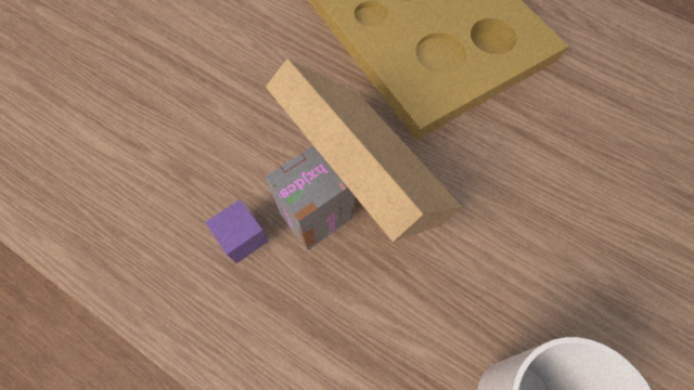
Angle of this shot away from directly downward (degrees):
22
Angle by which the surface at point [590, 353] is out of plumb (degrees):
7
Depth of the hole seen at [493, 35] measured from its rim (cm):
2.0
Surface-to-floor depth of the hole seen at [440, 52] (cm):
0.7
